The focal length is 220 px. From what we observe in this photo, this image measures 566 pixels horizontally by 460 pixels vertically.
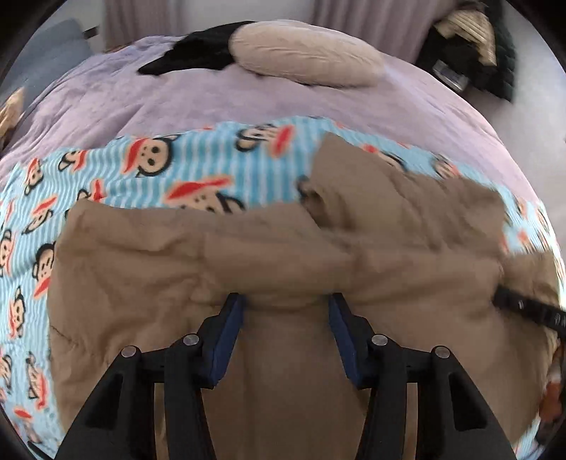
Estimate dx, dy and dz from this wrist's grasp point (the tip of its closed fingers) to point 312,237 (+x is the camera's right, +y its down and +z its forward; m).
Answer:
(0.017, -0.037, 0.007)

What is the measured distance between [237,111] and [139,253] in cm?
25.7

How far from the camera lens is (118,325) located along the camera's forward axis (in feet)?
0.335

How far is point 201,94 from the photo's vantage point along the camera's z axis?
0.305 metres

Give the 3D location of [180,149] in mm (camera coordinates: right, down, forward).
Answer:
(-119, -106, 214)

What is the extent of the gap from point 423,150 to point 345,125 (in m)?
0.141

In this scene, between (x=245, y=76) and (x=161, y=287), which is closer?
(x=161, y=287)

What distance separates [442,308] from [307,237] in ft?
0.369

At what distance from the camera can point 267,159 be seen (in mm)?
219

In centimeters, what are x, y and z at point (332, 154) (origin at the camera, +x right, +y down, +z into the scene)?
(3.7, -6.9, 16.1)

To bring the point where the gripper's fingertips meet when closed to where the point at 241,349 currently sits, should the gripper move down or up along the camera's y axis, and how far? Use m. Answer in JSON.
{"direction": "down", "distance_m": 0.026}

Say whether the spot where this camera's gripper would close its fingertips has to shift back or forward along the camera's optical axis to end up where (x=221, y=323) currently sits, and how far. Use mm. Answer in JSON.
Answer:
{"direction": "back", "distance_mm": 45}

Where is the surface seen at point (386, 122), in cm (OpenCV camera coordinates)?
(17.4, -20.5, 30.7)

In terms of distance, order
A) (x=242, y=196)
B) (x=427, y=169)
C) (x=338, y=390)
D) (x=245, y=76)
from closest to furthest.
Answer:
(x=338, y=390), (x=242, y=196), (x=427, y=169), (x=245, y=76)

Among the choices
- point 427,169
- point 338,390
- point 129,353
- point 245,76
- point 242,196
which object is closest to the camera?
point 129,353

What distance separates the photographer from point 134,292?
11.2 centimetres

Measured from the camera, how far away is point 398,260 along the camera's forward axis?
128mm

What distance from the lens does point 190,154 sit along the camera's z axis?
8.44 inches

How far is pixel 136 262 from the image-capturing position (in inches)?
4.61

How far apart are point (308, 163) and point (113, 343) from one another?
237mm

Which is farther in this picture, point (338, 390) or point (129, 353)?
point (338, 390)

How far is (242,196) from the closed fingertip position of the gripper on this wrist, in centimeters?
11.2

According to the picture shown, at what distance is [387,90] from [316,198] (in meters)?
0.451

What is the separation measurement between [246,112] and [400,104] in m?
0.333

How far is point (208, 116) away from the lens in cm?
27.0

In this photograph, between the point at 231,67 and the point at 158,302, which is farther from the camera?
the point at 231,67

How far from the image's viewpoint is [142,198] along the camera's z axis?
19.1cm
